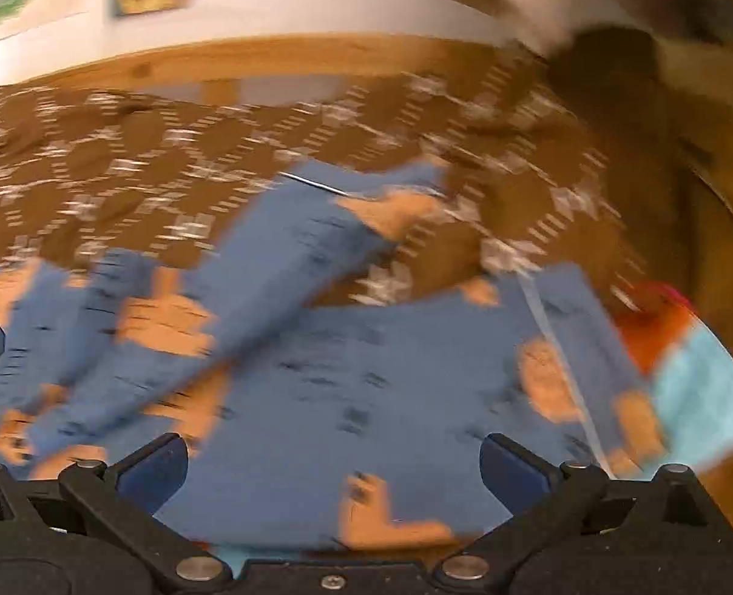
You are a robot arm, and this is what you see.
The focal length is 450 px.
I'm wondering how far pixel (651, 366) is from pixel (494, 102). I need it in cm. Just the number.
27.5
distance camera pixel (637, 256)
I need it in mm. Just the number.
237
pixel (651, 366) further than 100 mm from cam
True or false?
True.
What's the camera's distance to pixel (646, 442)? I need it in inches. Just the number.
6.2
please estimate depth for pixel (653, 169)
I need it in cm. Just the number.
30.8
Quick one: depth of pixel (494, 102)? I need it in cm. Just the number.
36.5
